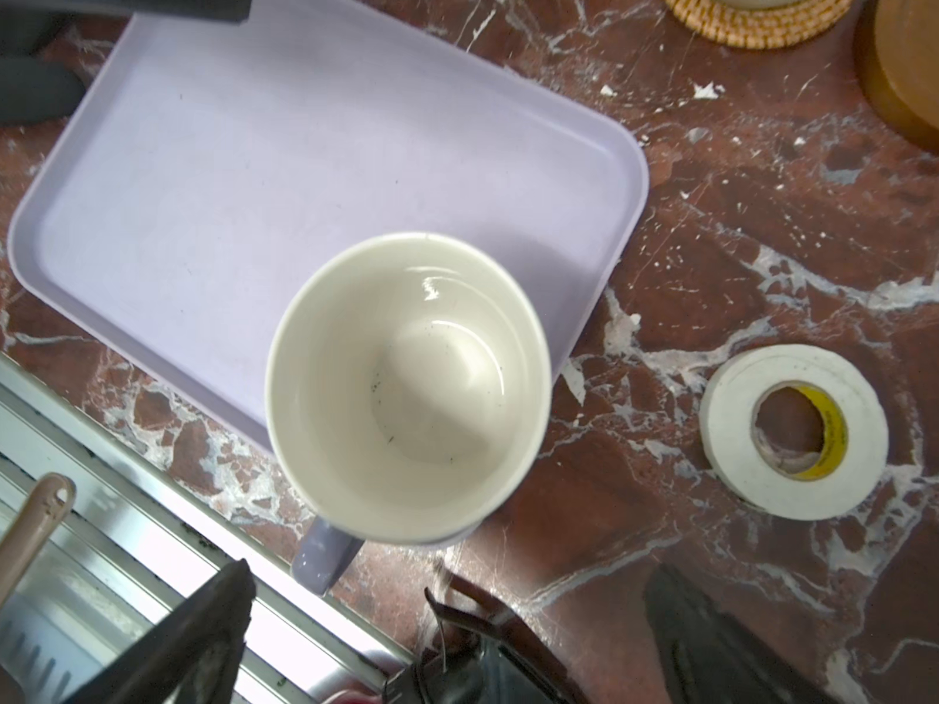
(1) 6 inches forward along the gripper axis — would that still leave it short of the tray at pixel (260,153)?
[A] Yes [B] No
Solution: [A] Yes
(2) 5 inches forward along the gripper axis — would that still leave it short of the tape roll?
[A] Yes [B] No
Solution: [B] No
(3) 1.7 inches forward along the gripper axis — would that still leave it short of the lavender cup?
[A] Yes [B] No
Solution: [A] Yes
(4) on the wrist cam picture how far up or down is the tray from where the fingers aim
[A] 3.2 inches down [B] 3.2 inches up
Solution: [B] 3.2 inches up
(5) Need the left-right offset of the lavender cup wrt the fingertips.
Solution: 0.6 inches to the left
